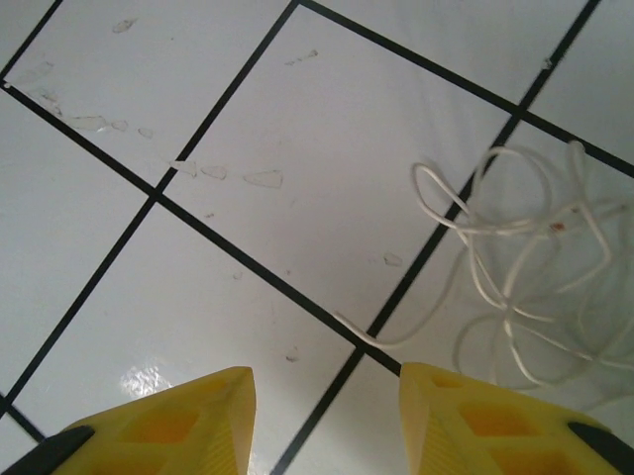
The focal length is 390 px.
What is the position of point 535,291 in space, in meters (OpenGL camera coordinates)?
(0.073, -0.017, -0.130)

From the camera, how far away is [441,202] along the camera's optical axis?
5.48 inches

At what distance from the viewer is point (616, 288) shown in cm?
12.6

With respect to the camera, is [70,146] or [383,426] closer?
[383,426]

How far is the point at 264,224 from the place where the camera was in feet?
0.484

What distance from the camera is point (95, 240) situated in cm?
15.7

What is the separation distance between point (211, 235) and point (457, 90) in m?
0.107

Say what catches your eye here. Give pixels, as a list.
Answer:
- cables (515, 267)

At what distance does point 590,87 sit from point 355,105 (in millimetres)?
84

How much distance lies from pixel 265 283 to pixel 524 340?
9.0cm

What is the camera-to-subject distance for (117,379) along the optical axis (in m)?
0.146

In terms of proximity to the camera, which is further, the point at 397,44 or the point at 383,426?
the point at 397,44

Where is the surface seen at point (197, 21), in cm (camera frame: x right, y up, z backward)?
(-5.1, 9.5, -16.7)

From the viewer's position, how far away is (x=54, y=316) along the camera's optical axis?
154 millimetres

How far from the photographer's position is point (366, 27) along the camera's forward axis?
0.154m

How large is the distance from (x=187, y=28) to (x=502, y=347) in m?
0.177

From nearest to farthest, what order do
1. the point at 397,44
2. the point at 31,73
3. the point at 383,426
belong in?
1. the point at 383,426
2. the point at 397,44
3. the point at 31,73

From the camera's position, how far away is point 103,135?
165 millimetres
